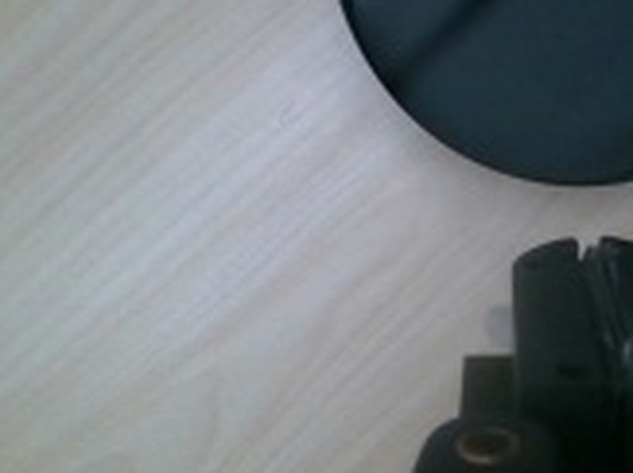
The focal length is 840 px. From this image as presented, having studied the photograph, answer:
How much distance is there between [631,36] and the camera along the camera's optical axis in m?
0.267

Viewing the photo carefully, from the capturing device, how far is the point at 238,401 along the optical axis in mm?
299

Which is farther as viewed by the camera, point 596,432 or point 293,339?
point 293,339

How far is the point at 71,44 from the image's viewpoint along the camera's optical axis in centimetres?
30.1

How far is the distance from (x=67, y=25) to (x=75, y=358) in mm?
111

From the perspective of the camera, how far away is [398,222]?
286 millimetres

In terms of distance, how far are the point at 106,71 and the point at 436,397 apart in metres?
0.155

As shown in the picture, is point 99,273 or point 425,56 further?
point 99,273

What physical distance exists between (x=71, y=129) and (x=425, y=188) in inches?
4.66

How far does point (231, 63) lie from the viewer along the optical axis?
0.292 meters

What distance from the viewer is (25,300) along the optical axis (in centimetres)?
31.0

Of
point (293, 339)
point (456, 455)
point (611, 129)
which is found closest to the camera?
point (456, 455)

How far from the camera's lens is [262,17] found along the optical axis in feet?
0.949

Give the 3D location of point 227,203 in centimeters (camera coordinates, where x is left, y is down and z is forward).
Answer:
(2.8, -1.1, 29.6)

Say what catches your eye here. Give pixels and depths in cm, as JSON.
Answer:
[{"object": "black oval tray", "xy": [355, 5], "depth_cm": 28.1}]

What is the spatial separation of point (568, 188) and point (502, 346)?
5.9cm

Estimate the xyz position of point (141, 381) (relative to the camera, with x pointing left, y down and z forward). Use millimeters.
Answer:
(57, 50, 305)

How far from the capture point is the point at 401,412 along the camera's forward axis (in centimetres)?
29.0
